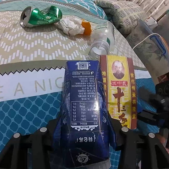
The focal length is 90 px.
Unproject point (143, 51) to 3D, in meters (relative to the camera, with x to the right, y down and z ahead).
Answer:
(0.437, -0.250, 0.564)

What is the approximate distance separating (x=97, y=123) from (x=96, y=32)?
0.212 meters

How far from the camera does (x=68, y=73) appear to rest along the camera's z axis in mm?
111

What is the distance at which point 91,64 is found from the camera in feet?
0.385

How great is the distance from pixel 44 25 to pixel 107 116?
0.840 ft

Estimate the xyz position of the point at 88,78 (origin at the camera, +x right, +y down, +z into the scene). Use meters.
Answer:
(0.005, -0.006, 0.106)

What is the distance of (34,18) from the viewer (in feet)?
0.472

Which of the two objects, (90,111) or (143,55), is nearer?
(90,111)

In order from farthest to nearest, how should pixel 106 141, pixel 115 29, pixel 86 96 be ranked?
pixel 115 29, pixel 86 96, pixel 106 141

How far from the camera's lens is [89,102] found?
9.3cm

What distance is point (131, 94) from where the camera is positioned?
0.442ft

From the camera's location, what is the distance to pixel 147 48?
1.732 ft

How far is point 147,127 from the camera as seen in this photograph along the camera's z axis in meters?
0.214

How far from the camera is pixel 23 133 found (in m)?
0.085

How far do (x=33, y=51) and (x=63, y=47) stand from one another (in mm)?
66

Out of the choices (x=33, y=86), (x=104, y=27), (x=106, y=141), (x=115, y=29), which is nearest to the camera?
(x=106, y=141)

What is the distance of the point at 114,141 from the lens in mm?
64

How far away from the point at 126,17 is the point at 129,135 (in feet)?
2.509

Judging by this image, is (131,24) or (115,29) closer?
(115,29)

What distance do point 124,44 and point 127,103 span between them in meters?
0.393

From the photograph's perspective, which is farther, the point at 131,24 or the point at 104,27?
the point at 131,24

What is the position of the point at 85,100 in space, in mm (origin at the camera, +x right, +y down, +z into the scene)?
(1, 16, 94)

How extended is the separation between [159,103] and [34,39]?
0.248 meters
